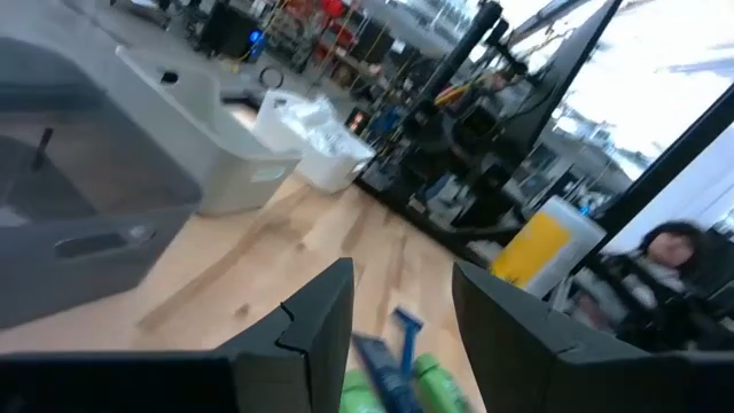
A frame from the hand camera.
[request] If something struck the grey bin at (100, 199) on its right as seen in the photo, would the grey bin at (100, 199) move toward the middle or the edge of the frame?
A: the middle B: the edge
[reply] B
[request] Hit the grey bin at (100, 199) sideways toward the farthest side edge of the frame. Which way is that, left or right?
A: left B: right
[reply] B
